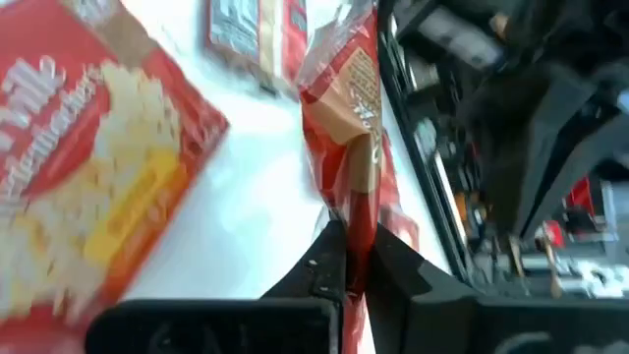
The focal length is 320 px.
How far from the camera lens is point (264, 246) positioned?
22.3 cm

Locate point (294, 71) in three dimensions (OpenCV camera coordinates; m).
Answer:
(-0.018, -0.090, 0.267)

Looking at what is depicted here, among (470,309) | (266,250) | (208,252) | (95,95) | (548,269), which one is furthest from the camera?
(548,269)

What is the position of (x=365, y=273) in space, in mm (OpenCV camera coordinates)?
(13, 25, 85)

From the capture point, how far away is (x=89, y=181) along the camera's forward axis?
0.433 feet

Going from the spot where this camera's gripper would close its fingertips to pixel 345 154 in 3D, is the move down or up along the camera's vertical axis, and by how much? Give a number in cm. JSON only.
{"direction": "up", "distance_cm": 2.5}

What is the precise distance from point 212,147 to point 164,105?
0.036 metres

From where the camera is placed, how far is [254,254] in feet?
0.700

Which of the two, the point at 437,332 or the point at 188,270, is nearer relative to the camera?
the point at 437,332

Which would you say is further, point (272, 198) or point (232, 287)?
point (272, 198)

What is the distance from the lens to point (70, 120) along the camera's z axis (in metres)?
0.129

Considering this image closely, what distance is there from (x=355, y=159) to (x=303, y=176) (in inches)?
7.59

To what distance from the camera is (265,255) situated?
8.76 inches

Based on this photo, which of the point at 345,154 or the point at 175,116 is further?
the point at 175,116

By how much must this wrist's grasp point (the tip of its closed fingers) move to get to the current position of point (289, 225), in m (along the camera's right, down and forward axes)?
(-0.031, 0.018, 0.139)

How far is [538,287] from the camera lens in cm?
293.9

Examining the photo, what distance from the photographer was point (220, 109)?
0.698 feet

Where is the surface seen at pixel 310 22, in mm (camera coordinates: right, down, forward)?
(-5, -163, 330)

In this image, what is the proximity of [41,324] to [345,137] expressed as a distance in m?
0.126

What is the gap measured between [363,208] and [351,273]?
0.79 inches

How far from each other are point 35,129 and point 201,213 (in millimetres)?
88

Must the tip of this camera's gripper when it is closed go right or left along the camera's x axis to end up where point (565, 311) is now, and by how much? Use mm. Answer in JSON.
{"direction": "right", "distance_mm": 17}

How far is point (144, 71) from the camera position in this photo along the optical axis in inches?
6.48

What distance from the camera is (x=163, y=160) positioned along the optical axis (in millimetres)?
161

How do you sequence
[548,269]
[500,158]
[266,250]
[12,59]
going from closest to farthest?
[12,59] < [500,158] < [266,250] < [548,269]

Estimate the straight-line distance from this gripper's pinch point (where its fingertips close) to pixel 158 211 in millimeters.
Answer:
99
